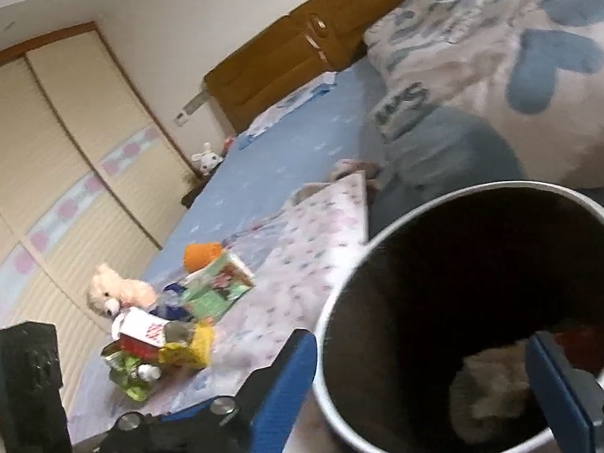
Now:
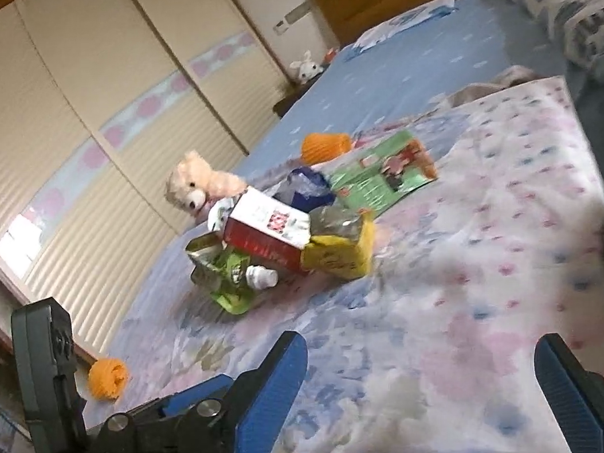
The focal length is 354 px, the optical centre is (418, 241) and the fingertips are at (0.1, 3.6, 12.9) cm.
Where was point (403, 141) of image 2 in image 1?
[222, 263]
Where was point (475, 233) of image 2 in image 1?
[262, 330]
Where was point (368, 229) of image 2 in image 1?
[203, 333]
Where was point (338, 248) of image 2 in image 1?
[180, 350]
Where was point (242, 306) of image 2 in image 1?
[143, 394]
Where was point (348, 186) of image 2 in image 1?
[191, 301]
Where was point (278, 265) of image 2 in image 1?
[159, 363]
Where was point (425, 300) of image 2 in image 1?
[232, 381]
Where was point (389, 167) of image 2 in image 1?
[217, 283]
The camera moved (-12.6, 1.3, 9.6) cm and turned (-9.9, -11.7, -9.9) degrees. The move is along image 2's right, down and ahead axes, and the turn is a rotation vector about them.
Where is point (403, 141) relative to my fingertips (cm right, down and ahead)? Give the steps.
In image 1: (222, 263)
Lens distortion: too large to triangulate
Depth ≈ 28.7 cm
Right of the camera ≈ -1.2 cm
Down from the camera ≈ -8.3 cm
From the fingertips = (right, down, depth) - fingertips = (-1.2, -8.3, 28.7) - (0.1, 3.6, 12.9) = (-1.3, -11.9, 15.8) cm
If I closed now, would that point be between the fingertips? no
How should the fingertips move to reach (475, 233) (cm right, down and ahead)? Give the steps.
In image 1: (262, 330)
Lens distortion: too large to triangulate
Depth ≈ 23.6 cm
Right of the camera = (x - centre x) × depth / focal length = (475 - 418) × 23.6 / 354 = 3.8 cm
Down from the camera = (y - centre y) × depth / focal length = (233 - 241) × 23.6 / 354 = -0.5 cm
From the fingertips = (right, down, depth) - fingertips = (3.8, -0.5, 23.6) - (0.1, 3.6, 12.9) = (3.7, -4.1, 10.7) cm
If I closed now, would that point be between the fingertips? no
